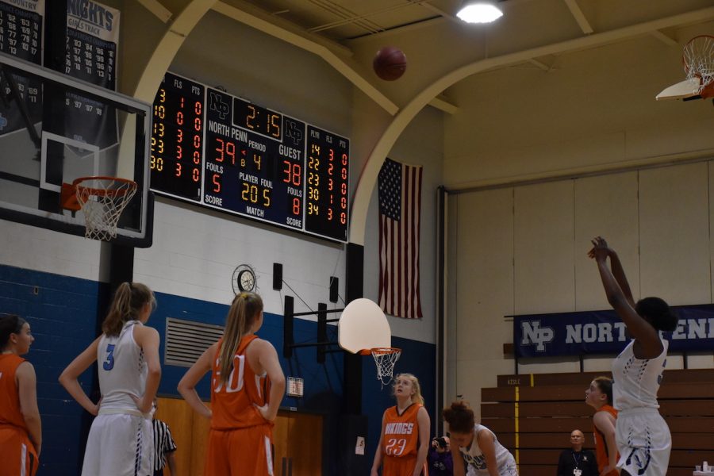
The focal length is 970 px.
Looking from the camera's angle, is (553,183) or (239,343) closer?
(239,343)

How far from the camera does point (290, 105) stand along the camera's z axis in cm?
1496

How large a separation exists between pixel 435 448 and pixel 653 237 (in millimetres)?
5499

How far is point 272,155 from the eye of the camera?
46.1ft

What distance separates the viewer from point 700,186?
15.9 metres

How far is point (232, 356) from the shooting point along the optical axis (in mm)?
5652

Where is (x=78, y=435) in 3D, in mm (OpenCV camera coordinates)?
(-3240, 2306, 11344)

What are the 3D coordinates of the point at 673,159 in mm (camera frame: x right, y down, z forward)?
(5226, -1305, 16094)

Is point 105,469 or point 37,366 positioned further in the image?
point 37,366

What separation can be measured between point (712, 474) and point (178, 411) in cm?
654

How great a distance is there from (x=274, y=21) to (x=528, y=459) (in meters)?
8.20

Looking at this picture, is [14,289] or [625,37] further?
[625,37]

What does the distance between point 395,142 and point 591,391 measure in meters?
9.78

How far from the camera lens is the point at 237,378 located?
5645 mm

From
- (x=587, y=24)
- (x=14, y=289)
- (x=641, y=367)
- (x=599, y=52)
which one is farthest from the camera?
(x=599, y=52)

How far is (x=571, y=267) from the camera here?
55.3 ft

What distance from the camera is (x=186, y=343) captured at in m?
13.0

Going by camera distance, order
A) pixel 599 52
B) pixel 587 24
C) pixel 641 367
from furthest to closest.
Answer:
1. pixel 599 52
2. pixel 587 24
3. pixel 641 367

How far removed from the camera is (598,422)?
24.2 feet

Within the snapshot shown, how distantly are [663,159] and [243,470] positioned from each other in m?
12.4

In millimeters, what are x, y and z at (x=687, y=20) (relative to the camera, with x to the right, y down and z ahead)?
(4735, -3121, 13953)

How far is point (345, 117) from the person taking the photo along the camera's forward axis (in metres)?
16.0

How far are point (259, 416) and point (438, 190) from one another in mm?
12855
